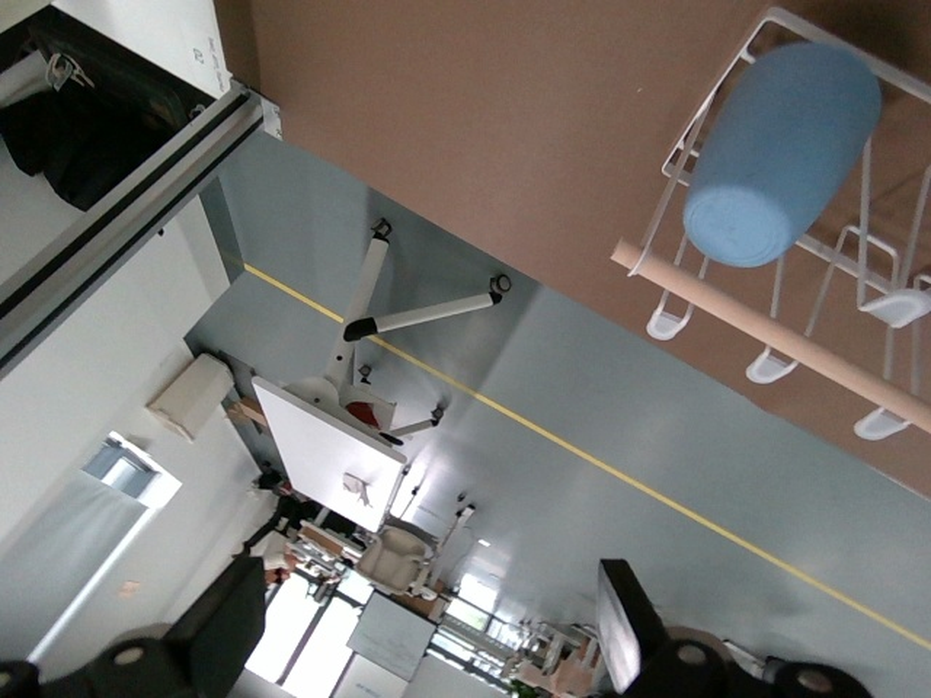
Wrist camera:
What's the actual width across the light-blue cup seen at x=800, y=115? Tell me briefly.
About 7.0 cm, judging by the image.
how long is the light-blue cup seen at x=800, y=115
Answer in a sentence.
I'd guess 13.0 cm.
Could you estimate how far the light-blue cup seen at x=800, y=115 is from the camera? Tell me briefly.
Maybe 27.6 cm.
